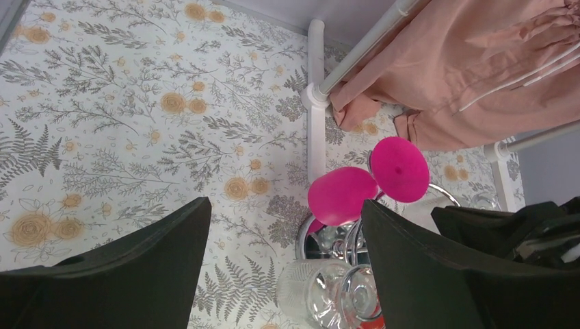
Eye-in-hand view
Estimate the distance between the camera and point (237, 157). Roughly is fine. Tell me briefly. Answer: 512 millimetres or so.
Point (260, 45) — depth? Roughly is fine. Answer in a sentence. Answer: Point (260, 45) sits about 596 millimetres away.
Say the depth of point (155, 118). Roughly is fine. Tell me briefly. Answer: Maybe 481 millimetres.
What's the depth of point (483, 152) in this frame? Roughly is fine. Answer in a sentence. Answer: I'd estimate 738 millimetres.
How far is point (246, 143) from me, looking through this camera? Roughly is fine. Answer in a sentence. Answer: I'd say 525 millimetres.
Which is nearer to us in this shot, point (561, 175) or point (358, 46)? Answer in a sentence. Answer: The closer one is point (358, 46).
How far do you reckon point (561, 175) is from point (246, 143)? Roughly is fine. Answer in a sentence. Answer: I'd say 807 millimetres.
